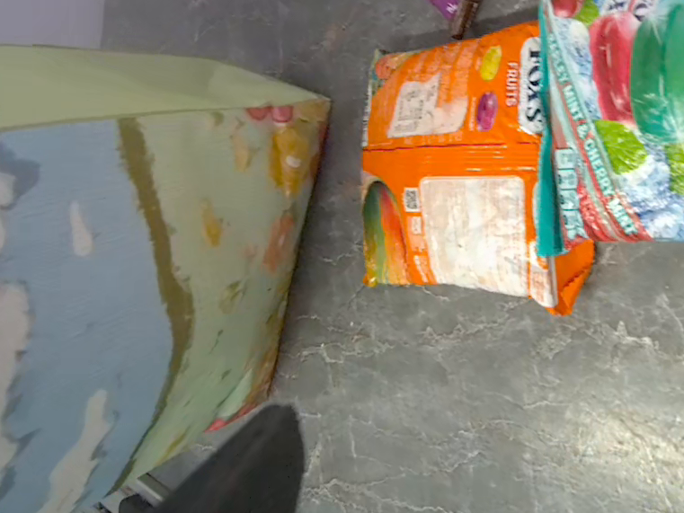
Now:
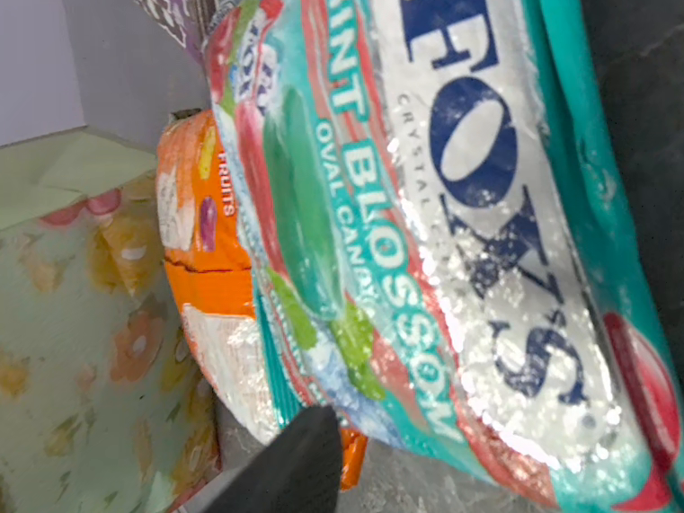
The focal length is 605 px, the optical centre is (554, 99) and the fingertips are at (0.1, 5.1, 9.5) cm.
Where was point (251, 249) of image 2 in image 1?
[571, 114]
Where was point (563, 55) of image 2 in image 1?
out of view
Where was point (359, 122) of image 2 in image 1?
out of view
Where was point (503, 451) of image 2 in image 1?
out of view
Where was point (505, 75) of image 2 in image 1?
out of view
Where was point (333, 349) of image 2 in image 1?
[658, 166]
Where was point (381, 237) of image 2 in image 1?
out of view
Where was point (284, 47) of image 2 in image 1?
out of view
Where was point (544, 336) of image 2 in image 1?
out of view
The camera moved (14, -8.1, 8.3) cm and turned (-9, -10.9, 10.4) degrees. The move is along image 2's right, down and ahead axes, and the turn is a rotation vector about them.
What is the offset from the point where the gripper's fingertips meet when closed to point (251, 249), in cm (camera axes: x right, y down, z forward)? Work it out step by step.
Match in image 1: (571, 114)
Lens distortion: small
With the camera's turn undone = (571, 114) rotated by (9, 10.9, -10.4) degrees = (682, 4)
Disparity in x = 682 - 251 = 431 px
Pixels from centre = 682 - 554 = 128 px
Depth = (focal length · move right - pixels from centre · move ahead) / disparity = (605 · 14 - 128 · 8.3) / 431 = (8470 - 1062.4) / 431 = 7407.6 / 431 = 17.2 cm
Right of the camera ≈ -8.6 cm
Down from the camera ≈ 4.0 cm
From the fingertips = (right, down, depth) - fingertips = (-8.6, 4.0, 17.2) - (0.1, 5.1, 9.5) = (-8.7, -1.1, 7.7) cm
Between the fingers? no
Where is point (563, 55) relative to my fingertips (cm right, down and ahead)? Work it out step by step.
Match in image 1: out of view, so can't triangulate
Depth ≈ 9.2 cm
Right of the camera = (x - centre x) · depth / focal length = (563 - 554) · 9.2 / 605 = 0.1 cm
Down from the camera = (y - centre y) · depth / focal length = (55 - 99) · 9.2 / 605 = -0.7 cm
From the fingertips = (right, down, depth) - fingertips = (0.1, -0.7, 9.2) - (0.1, 5.1, 9.5) = (0.0, -5.8, -0.3) cm
Between the fingers? no
